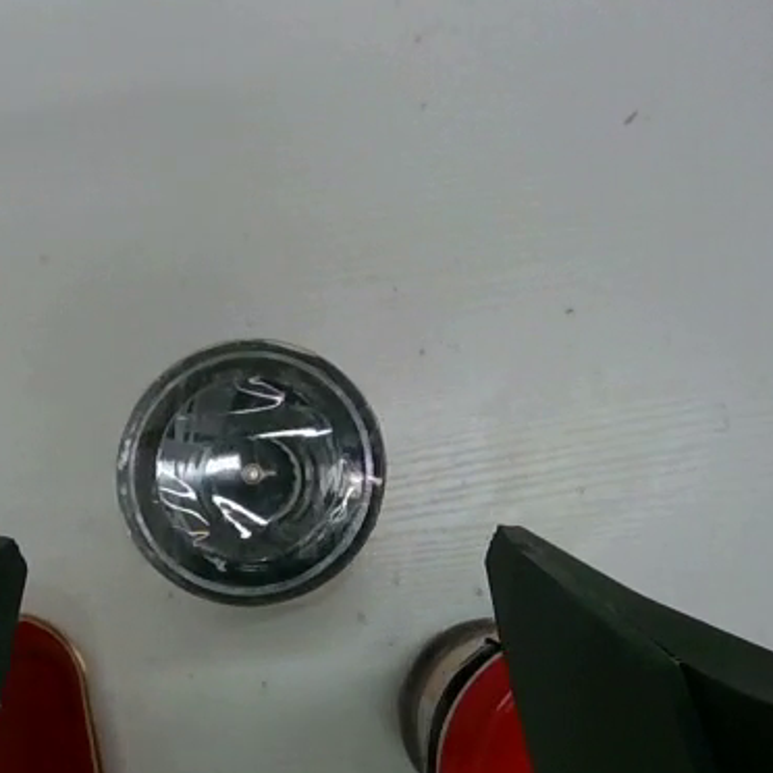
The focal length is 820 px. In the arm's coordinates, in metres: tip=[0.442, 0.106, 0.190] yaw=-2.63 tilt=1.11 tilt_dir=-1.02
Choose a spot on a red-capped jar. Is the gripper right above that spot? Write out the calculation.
Red-capped jar: pixel (464, 738)
Going straight down, the gripper lands at: (271, 570)
Error right in the image ≈ 0.039 m
Error up in the image ≈ -0.036 m
Image right, in the arm's axes = (cos(yaw), sin(yaw)) = (cos(-2.63), sin(-2.63)) = (-0.872, -0.490)
Image up, in the arm's axes = (-sin(yaw), cos(yaw)) = (0.490, -0.872)
Move = error right · image right + error up · image up = 0.039 · (-0.872, -0.490) + (-0.036) · (0.490, -0.872) = (-0.052, 0.012) m
New position = tip + move = (0.442, 0.106) + (-0.052, 0.012) = (0.390, 0.118) m
Length of the move = √((-0.052)² + 0.012²) = 0.053 m
Lined up (within 0.02 m)? 0.053 ≥ 0.02, so no
